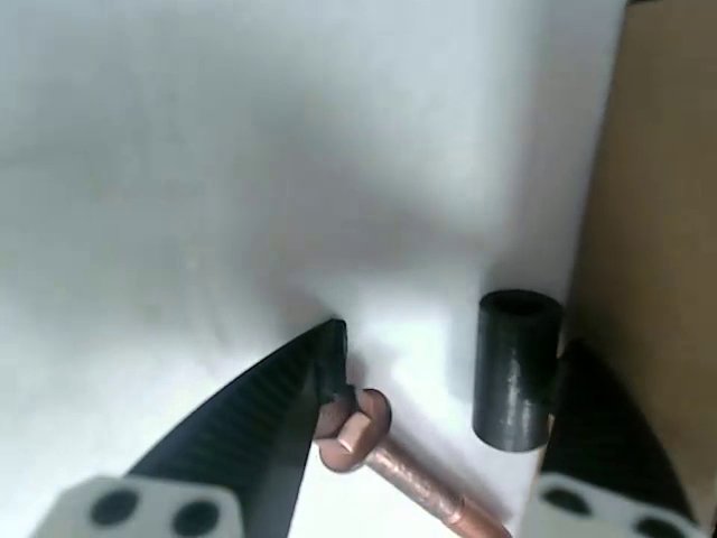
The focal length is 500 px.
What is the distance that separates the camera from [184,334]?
14.2 centimetres

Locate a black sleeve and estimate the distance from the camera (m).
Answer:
(515,371), 0.128 m

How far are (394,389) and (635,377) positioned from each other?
6.6 centimetres

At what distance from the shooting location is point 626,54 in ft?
0.382

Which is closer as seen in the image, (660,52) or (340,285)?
(660,52)

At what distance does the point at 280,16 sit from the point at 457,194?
0.060 metres

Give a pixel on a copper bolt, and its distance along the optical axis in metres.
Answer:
[375, 443], 0.144 metres

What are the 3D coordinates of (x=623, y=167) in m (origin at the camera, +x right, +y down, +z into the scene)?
(0.060, -0.024, 0.119)

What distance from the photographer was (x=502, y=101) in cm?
12.6

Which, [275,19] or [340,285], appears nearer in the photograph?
[275,19]

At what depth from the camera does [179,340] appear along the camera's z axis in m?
0.143

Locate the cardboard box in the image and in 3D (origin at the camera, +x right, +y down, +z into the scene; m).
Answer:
(661,224), at (0.064, -0.010, 0.110)

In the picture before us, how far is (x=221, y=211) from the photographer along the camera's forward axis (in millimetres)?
129

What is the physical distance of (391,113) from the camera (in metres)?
0.124

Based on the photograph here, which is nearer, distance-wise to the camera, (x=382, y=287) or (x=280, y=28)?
(x=280, y=28)

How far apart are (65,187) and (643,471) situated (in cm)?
13.8

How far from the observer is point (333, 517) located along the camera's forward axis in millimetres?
176

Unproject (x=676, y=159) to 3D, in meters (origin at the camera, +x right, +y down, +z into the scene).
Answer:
(0.064, -0.023, 0.106)

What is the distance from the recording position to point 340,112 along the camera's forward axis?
0.402 ft

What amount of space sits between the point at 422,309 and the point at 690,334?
6.6 cm
